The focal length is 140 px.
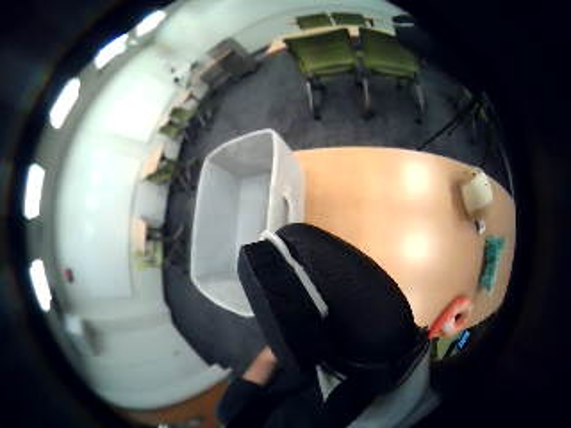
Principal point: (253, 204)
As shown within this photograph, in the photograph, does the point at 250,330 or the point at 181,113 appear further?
the point at 181,113

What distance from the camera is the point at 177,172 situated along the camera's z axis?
1858 millimetres

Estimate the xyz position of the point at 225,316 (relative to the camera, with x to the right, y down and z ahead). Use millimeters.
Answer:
(-312, 1240, 1244)

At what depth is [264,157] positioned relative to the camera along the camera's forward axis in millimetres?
347

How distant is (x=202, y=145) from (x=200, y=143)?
0.274ft

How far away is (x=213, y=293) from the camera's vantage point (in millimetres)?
285

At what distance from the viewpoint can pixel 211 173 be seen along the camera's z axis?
37.2 centimetres

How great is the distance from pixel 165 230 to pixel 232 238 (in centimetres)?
241.6

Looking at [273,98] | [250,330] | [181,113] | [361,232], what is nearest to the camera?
[361,232]

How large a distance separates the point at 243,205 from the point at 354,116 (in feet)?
4.026

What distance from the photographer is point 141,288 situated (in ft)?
5.951

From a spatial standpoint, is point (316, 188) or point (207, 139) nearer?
point (316, 188)

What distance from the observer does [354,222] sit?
0.883 ft

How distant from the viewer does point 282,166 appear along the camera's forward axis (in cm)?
24.6

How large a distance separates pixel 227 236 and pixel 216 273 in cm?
11.5

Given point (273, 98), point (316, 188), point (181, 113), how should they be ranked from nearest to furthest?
1. point (316, 188)
2. point (273, 98)
3. point (181, 113)

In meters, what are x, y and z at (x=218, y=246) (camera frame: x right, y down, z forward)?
(-0.100, 0.119, 0.375)

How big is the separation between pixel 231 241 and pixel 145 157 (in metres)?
2.569

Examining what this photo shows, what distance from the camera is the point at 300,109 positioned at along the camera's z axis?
117.8 centimetres

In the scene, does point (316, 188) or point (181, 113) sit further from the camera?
point (181, 113)

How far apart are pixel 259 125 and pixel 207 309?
7.518 ft

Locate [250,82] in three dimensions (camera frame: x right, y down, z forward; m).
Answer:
(-0.052, -1.975, 1.759)

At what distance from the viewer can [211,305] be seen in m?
1.377
